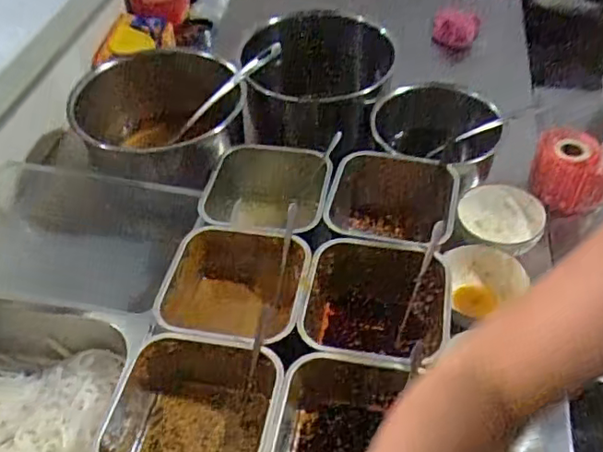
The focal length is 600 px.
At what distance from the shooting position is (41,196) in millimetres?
875

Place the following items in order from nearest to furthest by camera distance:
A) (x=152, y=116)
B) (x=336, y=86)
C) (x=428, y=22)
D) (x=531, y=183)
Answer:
(x=531, y=183)
(x=152, y=116)
(x=336, y=86)
(x=428, y=22)

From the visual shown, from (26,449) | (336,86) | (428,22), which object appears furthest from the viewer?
(428,22)

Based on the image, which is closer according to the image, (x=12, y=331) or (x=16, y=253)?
(x=12, y=331)

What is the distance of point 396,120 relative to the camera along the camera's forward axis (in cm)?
96.7

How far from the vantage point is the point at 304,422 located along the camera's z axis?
0.64 meters

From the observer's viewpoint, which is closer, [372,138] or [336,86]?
[372,138]

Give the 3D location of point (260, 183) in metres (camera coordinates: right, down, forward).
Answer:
(-0.062, -0.065, 0.901)

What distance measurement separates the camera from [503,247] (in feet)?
2.56

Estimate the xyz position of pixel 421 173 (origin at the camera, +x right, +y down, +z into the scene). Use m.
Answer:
(0.172, -0.074, 0.853)

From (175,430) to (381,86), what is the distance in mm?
582

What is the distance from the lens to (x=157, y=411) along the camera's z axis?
0.65 metres

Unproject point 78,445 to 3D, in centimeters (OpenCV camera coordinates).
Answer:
(-23.2, 22.8, 62.3)

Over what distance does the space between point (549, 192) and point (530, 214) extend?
6.6 cm

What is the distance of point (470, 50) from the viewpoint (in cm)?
125.4

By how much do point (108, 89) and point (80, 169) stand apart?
18.9cm

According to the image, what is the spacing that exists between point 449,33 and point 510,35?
20.6 centimetres

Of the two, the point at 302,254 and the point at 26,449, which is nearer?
the point at 26,449

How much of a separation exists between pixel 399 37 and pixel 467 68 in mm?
183

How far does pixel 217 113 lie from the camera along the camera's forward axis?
935 mm

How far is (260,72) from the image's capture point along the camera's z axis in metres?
0.94

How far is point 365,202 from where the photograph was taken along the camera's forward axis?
871mm

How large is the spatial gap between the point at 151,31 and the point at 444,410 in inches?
40.61
